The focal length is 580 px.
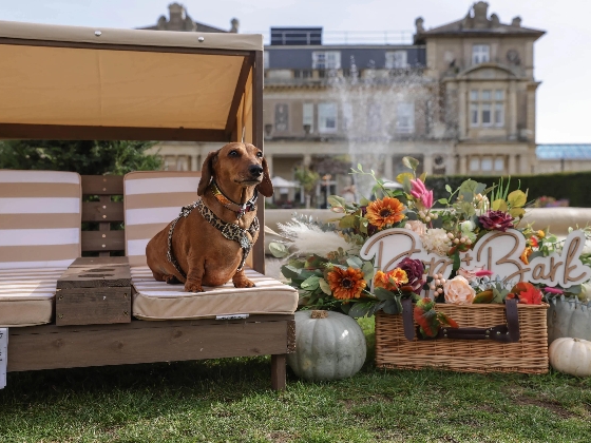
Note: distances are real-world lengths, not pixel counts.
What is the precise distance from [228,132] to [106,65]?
60.2 inches

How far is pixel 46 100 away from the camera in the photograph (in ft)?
15.1

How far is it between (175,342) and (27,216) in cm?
218

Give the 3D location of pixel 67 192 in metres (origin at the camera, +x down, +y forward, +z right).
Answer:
(-0.22, 4.48, -1.76)

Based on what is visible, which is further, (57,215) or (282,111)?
(282,111)

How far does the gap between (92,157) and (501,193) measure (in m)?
5.56

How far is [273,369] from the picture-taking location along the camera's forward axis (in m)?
2.95

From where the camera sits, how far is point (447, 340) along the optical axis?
330 cm

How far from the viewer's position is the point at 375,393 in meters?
2.93

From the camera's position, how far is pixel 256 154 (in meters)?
2.79

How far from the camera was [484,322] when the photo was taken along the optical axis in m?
3.25

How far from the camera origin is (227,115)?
5.13 m

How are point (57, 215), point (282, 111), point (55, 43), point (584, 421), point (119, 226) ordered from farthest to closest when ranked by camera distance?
point (282, 111)
point (119, 226)
point (57, 215)
point (55, 43)
point (584, 421)

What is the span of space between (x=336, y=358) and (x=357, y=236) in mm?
876

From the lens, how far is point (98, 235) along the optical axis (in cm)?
456

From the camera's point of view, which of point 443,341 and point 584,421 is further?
point 443,341

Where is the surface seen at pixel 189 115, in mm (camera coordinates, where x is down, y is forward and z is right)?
(-931, 5084, -930)

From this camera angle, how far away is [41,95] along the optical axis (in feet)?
14.8

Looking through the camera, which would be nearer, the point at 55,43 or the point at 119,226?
the point at 55,43

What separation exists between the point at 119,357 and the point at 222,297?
0.54m

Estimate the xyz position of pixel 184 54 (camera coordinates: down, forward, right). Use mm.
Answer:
(-1105, 3828, -735)

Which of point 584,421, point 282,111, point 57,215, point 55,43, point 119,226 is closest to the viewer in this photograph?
point 584,421

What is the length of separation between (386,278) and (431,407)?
2.78 ft
